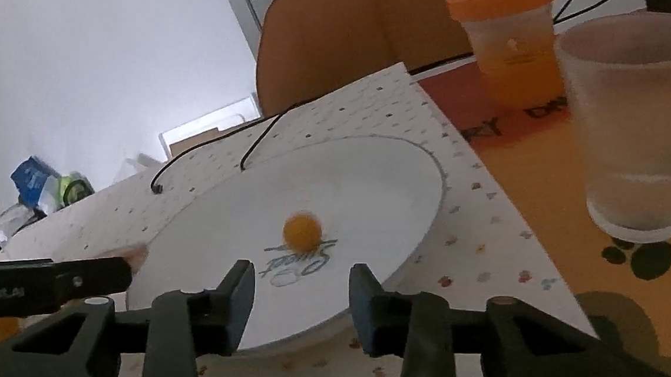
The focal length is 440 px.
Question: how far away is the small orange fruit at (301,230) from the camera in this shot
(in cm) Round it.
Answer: ~27 centimeters.

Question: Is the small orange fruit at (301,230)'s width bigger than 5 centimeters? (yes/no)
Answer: No.

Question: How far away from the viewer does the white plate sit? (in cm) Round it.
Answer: ~29 centimeters.

